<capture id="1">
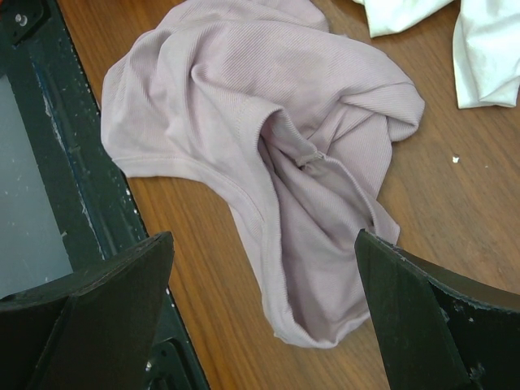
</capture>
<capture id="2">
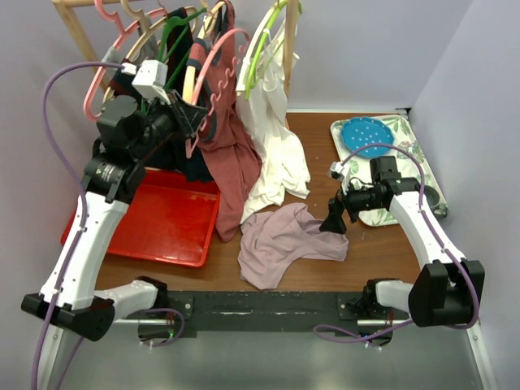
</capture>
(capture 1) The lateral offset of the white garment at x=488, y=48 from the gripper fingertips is 15 centimeters to the right.
